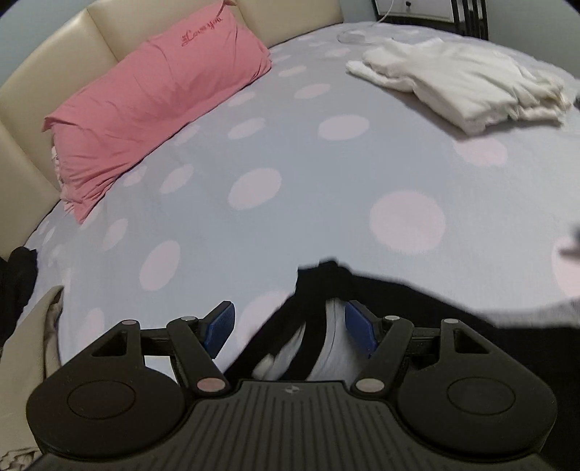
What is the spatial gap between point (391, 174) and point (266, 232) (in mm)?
142

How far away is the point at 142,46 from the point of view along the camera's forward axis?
0.541 m

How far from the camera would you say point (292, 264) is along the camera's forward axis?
0.777 ft

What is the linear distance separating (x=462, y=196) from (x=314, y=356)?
19.4cm

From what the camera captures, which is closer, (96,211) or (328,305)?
(328,305)

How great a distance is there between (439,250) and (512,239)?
73 mm

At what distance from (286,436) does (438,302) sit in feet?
0.520

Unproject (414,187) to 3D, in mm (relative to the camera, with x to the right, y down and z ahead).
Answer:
(120, -54, 241)

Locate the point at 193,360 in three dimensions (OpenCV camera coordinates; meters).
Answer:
(-0.029, 0.035, 0.071)

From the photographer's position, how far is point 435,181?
0.236 m

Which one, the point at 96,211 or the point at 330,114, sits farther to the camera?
the point at 96,211

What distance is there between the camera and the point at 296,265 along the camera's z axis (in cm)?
23.5

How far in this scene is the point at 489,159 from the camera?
228 millimetres

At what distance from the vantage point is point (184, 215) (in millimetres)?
339

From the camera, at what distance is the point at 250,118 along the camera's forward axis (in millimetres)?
456

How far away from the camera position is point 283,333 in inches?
7.47

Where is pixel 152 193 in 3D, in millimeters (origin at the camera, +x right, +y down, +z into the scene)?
(-240, -85, 418)

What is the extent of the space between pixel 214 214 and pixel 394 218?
0.670ft

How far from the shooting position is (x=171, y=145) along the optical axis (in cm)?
52.8

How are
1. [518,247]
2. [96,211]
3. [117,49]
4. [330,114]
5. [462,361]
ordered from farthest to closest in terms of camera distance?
[117,49], [96,211], [330,114], [518,247], [462,361]

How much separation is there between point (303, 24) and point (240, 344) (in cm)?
114.4

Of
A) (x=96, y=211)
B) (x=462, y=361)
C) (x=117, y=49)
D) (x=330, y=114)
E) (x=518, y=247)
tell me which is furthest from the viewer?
(x=117, y=49)

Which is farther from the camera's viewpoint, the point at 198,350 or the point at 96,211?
the point at 96,211
